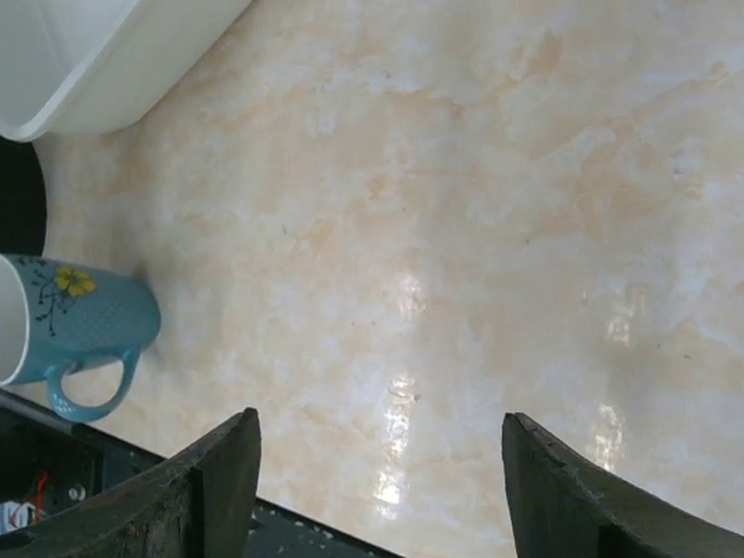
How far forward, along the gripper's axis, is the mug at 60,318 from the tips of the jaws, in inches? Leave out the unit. 6.7
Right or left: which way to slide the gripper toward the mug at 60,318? left
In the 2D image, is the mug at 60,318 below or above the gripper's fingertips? above
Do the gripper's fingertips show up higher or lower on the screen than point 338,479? higher
